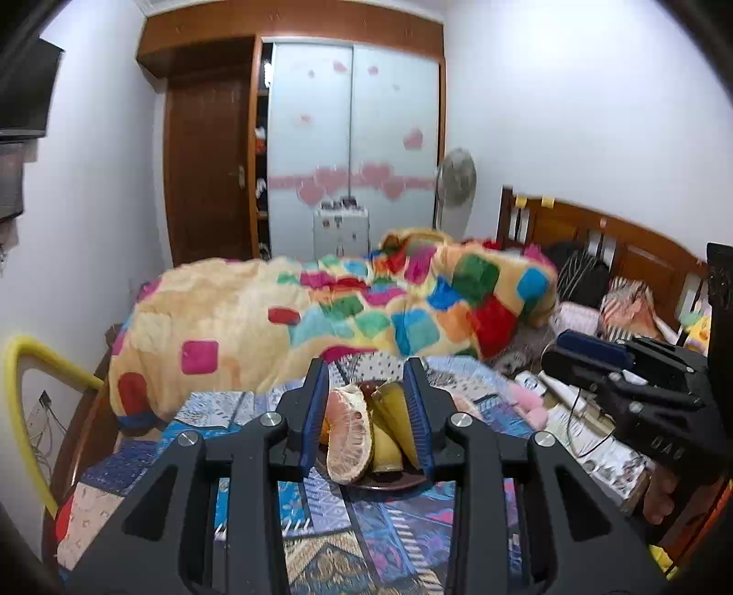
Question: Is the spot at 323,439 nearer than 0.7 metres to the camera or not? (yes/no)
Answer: yes

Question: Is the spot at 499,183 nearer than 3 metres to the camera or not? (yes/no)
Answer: yes

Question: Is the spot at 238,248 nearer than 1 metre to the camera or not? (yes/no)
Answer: no

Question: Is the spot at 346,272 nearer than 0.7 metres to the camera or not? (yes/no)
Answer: no

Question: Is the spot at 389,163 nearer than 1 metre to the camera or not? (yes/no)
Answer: no

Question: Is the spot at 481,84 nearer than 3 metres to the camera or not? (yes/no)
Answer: yes

